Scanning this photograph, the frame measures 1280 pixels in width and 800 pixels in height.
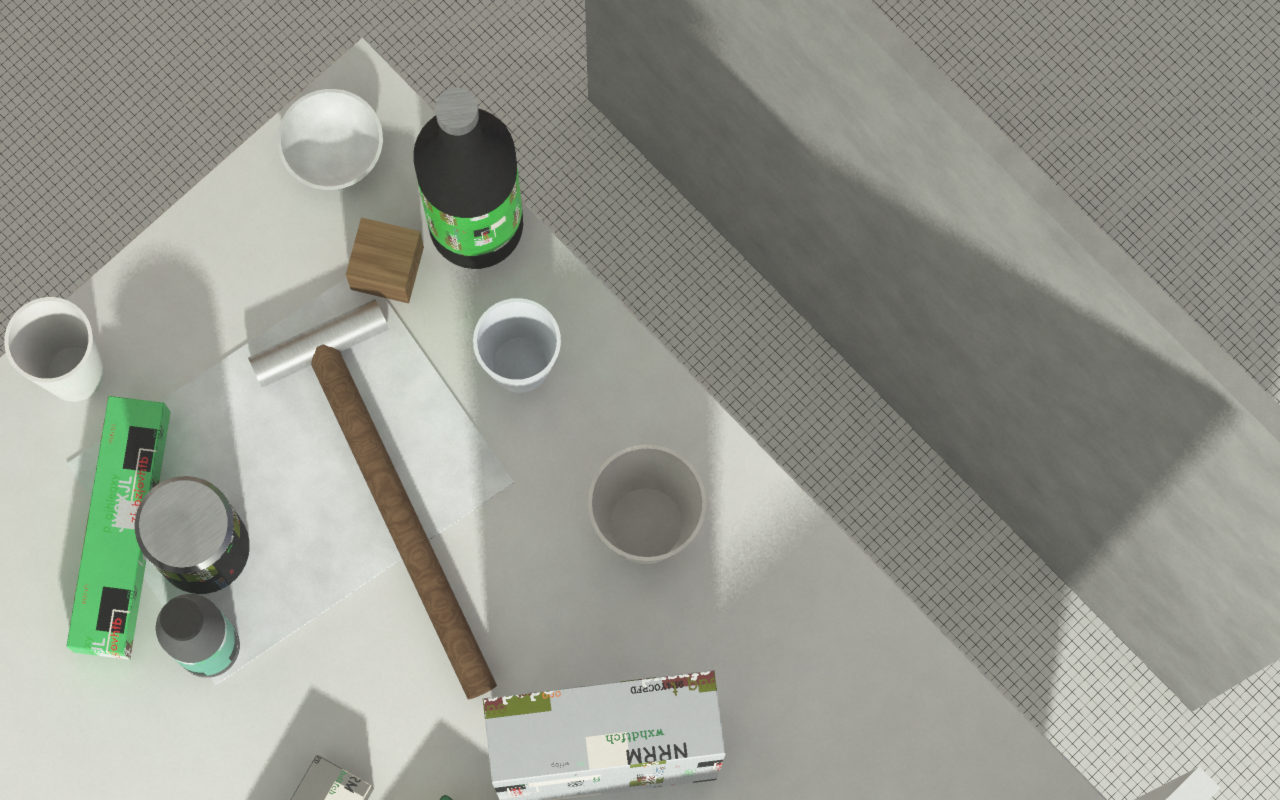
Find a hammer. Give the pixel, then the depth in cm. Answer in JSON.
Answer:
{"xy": [380, 474], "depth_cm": 236.0}

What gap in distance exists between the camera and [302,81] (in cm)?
321.5

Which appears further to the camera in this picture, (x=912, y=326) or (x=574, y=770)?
(x=912, y=326)

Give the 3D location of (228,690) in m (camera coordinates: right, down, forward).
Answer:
(-0.319, 0.225, 2.352)

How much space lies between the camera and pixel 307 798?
7.539 feet

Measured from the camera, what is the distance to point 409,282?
2388mm

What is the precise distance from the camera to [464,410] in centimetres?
240.0

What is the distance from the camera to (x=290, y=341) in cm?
238.4

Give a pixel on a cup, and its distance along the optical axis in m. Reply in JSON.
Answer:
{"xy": [517, 343], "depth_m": 2.408}

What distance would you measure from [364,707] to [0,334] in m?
0.97

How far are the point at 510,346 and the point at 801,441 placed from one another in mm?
781

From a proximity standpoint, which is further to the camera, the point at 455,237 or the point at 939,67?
the point at 939,67

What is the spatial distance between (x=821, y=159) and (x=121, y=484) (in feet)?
2.29

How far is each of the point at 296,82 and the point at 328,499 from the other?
0.94 m

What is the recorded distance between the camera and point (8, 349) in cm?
229.2

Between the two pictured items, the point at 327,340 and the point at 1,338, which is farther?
the point at 1,338

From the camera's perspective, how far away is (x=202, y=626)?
2227 mm

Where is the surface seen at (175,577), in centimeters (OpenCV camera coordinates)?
(-35.0, 13.4, 228.6)

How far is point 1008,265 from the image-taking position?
2.45 m
